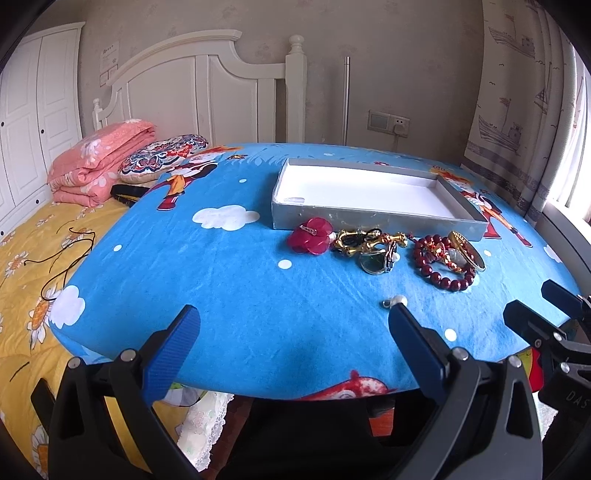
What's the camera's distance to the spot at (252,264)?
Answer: 8.4in
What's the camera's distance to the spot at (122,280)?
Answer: 7.4in
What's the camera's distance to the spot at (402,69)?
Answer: 25.3in
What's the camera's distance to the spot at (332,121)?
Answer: 33.7in
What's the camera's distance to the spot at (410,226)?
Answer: 9.6in
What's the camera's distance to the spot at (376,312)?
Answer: 6.7in
